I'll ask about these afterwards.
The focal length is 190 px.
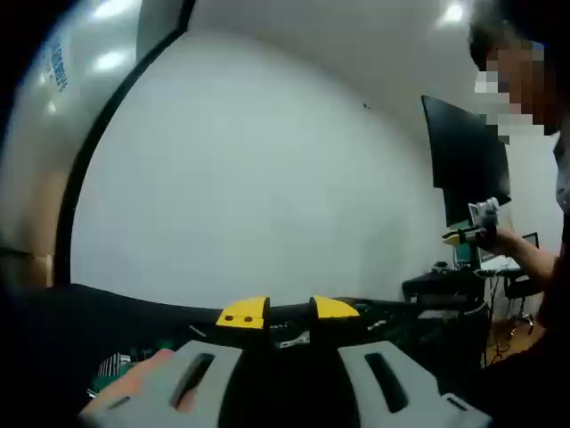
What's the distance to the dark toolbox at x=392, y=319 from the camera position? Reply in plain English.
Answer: The depth is 35.0 centimeters.
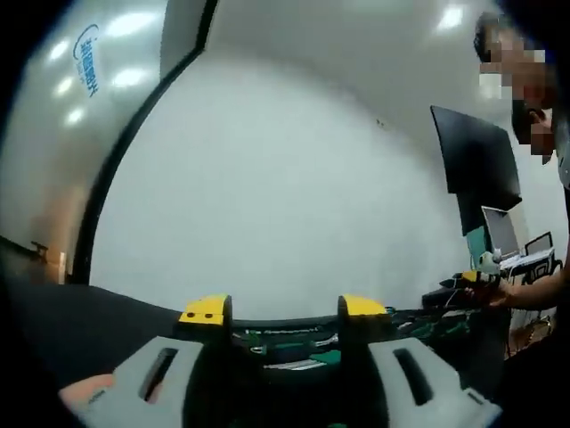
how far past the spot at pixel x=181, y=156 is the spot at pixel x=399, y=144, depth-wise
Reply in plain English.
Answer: Approximately 91.0 centimeters.
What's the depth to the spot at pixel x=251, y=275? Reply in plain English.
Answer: Maybe 65.1 centimeters.
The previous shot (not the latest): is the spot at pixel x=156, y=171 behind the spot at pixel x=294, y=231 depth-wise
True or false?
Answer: false
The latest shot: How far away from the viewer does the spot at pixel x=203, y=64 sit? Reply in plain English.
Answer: The camera is 86.7 centimeters from the spot at pixel x=203, y=64.
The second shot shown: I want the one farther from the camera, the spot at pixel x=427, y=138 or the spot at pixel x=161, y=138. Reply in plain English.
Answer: The spot at pixel x=427, y=138 is the more distant one.
